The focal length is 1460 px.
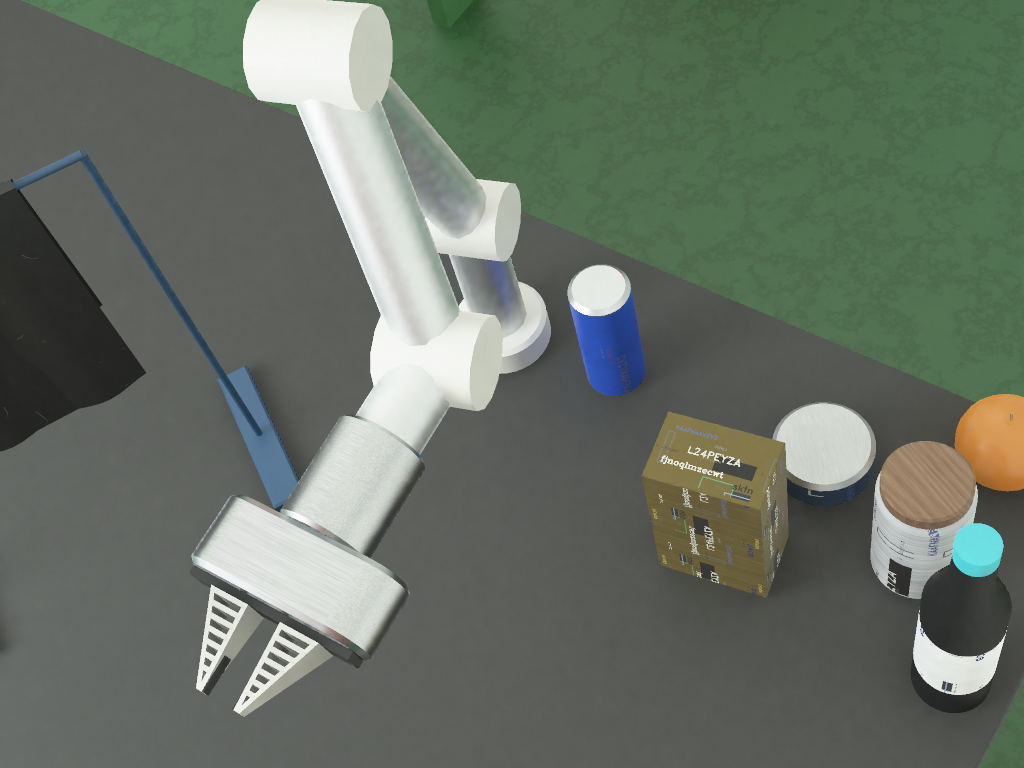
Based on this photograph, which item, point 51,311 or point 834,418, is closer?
point 51,311

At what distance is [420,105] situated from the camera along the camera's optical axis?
237.9 centimetres

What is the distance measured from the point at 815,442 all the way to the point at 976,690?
0.792ft

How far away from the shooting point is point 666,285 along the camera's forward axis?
1.363m

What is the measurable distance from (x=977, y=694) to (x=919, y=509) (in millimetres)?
151

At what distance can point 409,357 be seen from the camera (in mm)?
969

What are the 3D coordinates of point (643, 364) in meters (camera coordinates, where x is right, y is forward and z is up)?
(0.117, 1.297, 0.017)

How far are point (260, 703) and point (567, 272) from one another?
0.605 metres

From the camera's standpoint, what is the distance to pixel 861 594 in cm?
116.9

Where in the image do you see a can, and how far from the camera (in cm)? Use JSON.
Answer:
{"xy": [607, 329], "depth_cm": 121.5}

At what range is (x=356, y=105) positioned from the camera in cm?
89.2

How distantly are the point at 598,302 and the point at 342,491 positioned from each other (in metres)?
0.352

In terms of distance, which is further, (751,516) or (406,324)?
(751,516)

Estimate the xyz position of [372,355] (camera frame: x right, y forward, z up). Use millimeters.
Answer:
(-94, 978, 19)

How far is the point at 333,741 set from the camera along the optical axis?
1180 mm

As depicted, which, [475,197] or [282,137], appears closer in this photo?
[475,197]

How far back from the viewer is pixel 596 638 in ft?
3.898

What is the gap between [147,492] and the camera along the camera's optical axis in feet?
4.398

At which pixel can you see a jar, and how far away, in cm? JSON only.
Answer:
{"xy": [919, 513], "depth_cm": 105.0}
